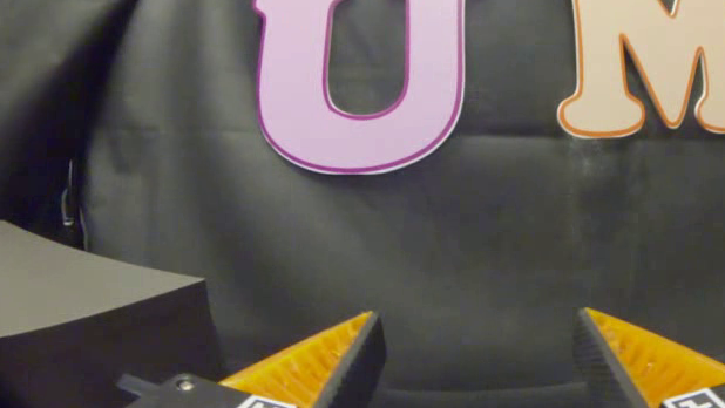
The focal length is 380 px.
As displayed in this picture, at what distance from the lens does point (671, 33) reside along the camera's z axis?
309 millimetres

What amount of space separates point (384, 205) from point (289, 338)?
0.731 ft

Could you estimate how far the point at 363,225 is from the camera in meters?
0.410

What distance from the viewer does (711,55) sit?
0.299m

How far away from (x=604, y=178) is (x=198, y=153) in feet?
1.561

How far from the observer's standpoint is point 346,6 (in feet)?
1.324

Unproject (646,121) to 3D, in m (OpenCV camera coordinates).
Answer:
(0.312, -0.103, 0.333)

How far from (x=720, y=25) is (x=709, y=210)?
0.304 meters

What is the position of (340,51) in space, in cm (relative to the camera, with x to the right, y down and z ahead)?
(-3.4, -19.4, 40.8)

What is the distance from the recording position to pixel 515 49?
0.362 meters

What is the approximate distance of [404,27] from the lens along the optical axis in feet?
1.283

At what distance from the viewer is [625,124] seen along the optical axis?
336 mm

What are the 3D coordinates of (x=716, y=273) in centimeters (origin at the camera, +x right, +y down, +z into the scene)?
(42.9, 12.3, 32.7)

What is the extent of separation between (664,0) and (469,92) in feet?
1.024

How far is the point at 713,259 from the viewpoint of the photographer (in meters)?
0.327

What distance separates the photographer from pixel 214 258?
444mm

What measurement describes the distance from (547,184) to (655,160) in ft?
0.453

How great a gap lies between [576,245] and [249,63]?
0.455m
